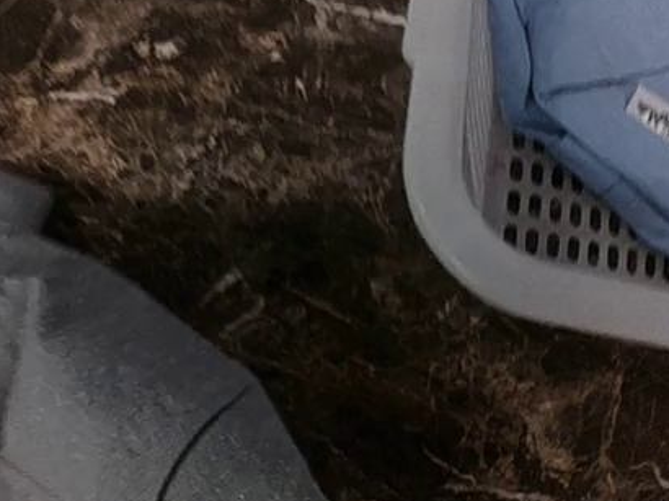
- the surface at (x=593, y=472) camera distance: 20.1 cm
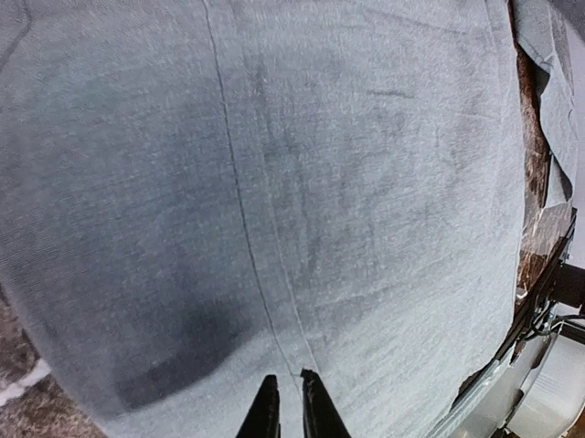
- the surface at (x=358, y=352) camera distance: 14.3 cm
